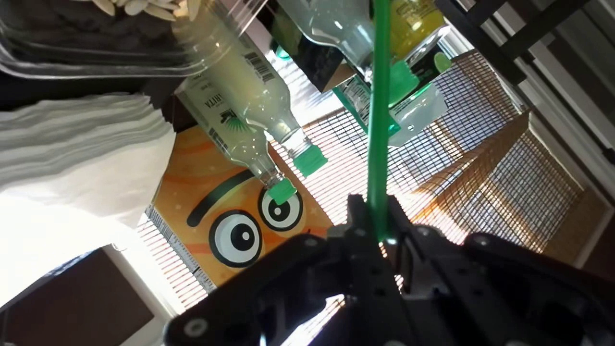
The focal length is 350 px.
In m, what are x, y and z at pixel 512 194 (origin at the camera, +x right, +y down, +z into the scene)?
(1.141, 0.106, 1.990)

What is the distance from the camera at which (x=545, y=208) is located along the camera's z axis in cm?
203.2

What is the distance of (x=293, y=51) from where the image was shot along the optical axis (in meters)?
0.307

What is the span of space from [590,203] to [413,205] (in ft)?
4.247

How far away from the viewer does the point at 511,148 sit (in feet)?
6.878

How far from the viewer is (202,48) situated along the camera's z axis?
232 millimetres

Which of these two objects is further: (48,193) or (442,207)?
(442,207)

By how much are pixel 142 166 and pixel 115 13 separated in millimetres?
112

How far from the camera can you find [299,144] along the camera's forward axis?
27.8 cm

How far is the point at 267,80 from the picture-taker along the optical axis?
26.8 centimetres

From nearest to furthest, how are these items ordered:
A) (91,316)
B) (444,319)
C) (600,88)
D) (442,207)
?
(444,319)
(91,316)
(442,207)
(600,88)

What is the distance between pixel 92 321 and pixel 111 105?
3.560 ft

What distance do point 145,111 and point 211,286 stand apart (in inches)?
9.59

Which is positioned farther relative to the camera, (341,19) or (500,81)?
(500,81)

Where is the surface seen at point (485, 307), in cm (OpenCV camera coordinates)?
(4.1, 3.1, 8.2)

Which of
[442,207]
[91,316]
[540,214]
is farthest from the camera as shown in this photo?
[540,214]

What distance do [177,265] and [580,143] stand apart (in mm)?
2324

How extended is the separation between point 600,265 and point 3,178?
2.628 meters

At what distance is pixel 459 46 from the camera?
2.120 meters

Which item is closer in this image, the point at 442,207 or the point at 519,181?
the point at 442,207

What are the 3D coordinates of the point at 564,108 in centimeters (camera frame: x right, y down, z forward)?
(154.6, -40.9, 214.3)

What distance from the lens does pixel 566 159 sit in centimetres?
220.1

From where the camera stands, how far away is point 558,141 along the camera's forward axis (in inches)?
85.75
